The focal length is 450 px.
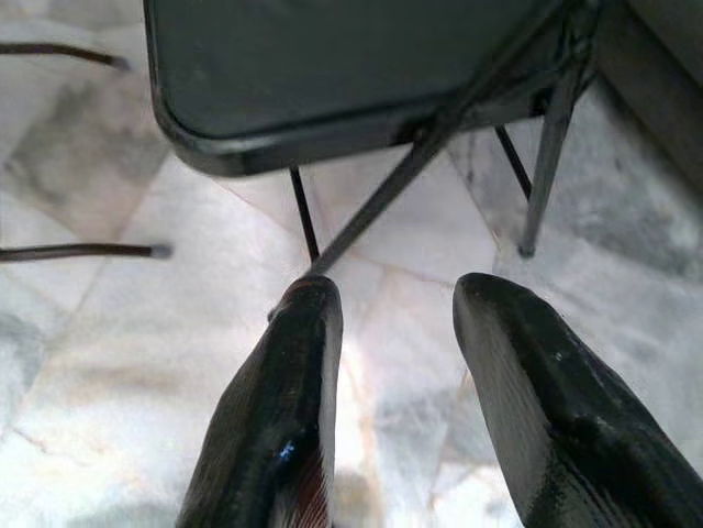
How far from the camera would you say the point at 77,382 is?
707 mm

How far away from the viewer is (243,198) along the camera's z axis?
80.5 centimetres

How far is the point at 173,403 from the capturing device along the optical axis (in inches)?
27.03

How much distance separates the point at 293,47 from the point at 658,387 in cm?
69.1

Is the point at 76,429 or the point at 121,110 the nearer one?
the point at 76,429

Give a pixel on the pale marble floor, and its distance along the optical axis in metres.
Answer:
[99,373], 0.710 metres

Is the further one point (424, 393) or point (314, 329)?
point (424, 393)

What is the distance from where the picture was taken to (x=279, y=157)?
0.356 meters

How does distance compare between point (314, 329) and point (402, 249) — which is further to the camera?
point (402, 249)

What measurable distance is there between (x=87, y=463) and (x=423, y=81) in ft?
2.342

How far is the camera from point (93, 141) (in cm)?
87.8

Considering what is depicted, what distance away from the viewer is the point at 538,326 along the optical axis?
0.070 meters

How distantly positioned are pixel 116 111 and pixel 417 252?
675 mm

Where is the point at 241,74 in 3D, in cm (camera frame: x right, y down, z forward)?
(-9.2, -15.3, 35.8)

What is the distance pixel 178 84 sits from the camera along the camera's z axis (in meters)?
0.358

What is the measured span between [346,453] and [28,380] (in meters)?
0.531

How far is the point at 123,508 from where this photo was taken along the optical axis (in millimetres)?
641

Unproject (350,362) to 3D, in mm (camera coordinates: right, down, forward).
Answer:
(-5, 159, 696)
